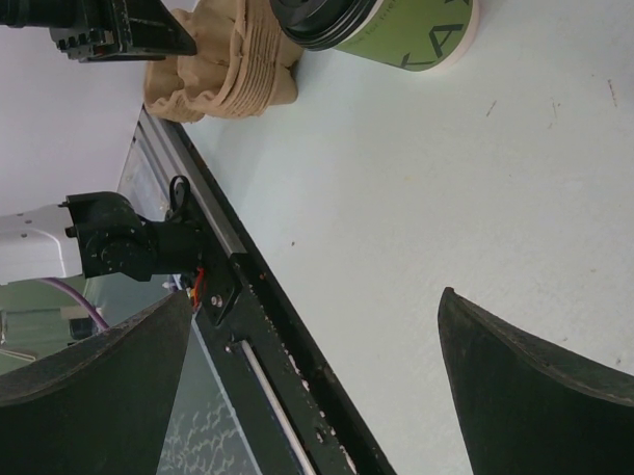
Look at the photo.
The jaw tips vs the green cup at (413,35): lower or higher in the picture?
lower
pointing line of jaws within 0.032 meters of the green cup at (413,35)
no
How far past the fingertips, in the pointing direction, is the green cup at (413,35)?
0.177 meters
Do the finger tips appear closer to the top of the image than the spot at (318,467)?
yes
